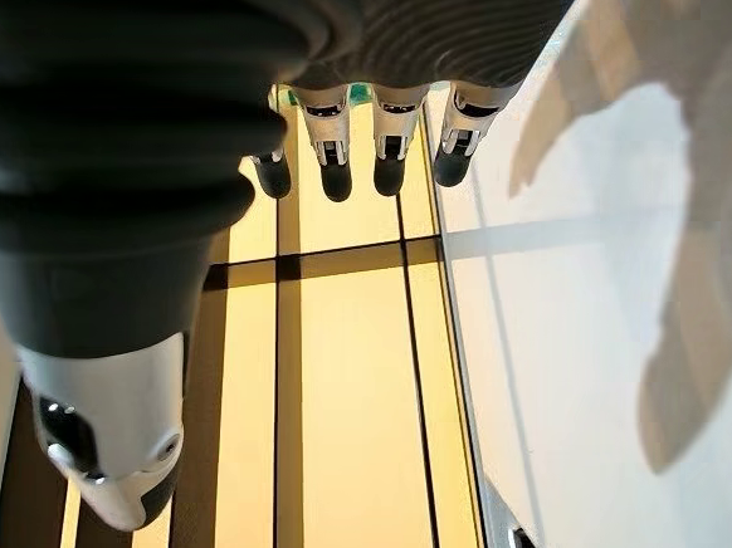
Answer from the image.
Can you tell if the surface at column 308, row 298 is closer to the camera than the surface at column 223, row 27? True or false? false
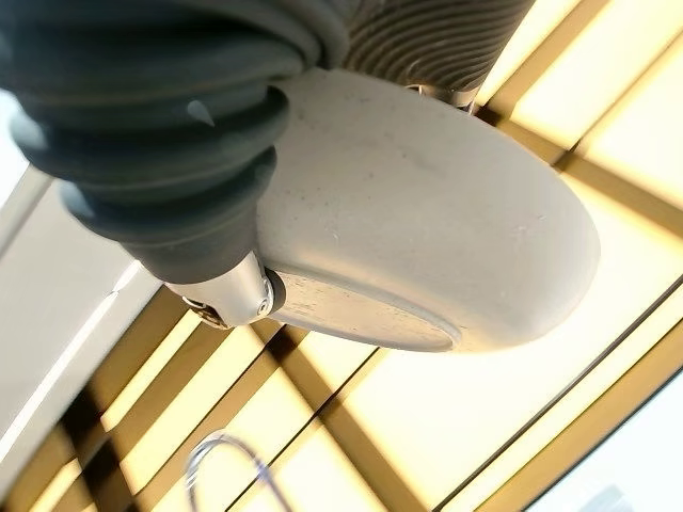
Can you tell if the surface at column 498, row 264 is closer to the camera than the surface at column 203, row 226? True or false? false
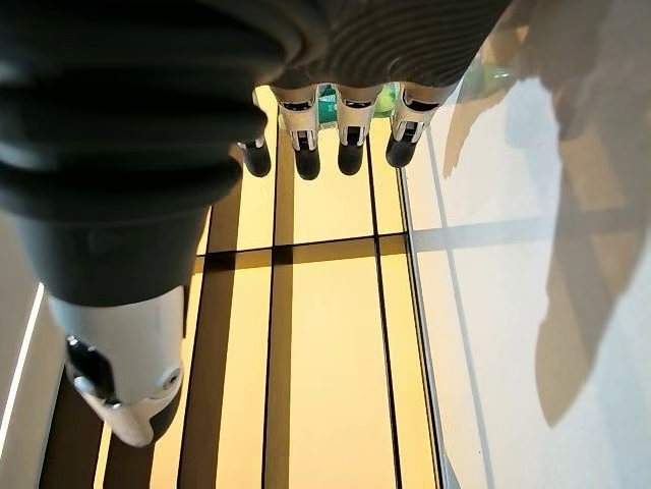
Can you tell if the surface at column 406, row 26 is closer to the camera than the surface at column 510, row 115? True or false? true
